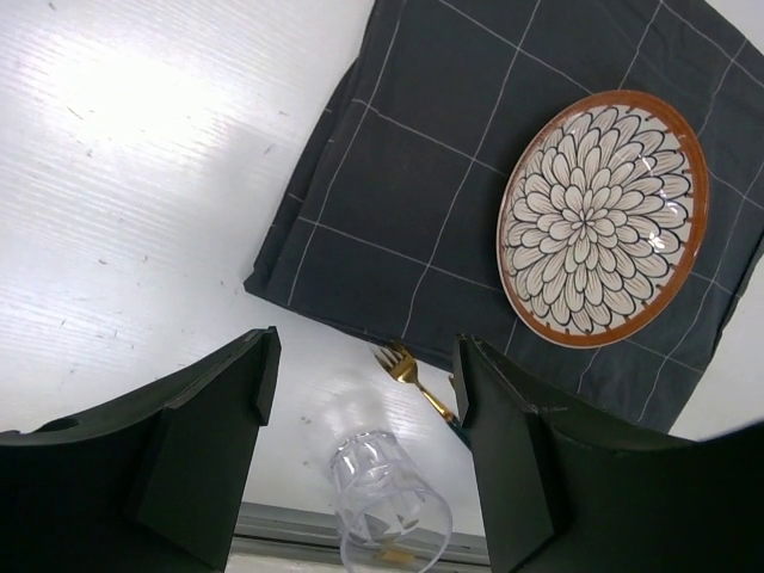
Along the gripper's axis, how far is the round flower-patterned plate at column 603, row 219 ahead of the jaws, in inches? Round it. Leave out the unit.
9
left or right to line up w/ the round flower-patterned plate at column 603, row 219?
right
